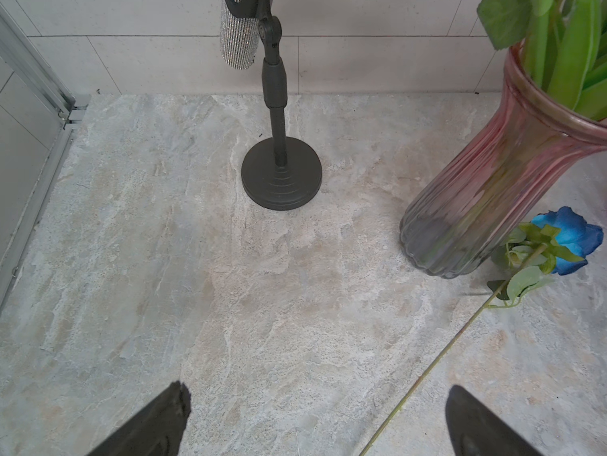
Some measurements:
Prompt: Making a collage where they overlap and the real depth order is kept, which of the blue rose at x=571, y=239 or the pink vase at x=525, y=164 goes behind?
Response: the blue rose

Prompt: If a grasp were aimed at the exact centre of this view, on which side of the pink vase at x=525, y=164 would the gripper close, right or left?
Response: left

